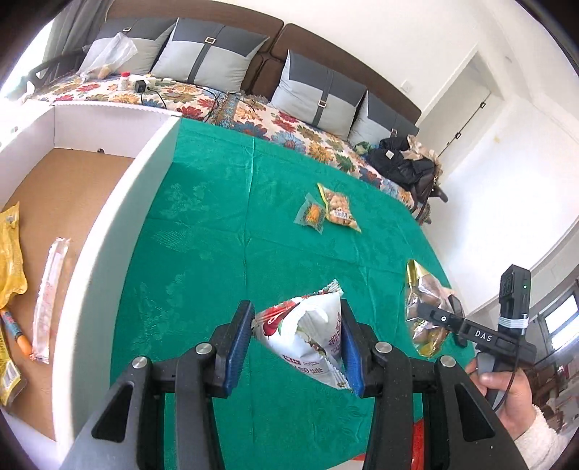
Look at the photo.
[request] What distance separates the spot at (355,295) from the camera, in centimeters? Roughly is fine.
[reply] 38 cm
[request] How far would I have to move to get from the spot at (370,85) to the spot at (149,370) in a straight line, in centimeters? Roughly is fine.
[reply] 177 cm
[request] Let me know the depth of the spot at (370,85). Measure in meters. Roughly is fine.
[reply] 1.20 m
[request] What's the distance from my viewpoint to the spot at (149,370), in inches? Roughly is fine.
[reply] 2 in
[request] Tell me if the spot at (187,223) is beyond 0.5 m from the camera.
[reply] No
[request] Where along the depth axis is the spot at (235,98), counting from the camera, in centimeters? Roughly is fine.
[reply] 95 cm
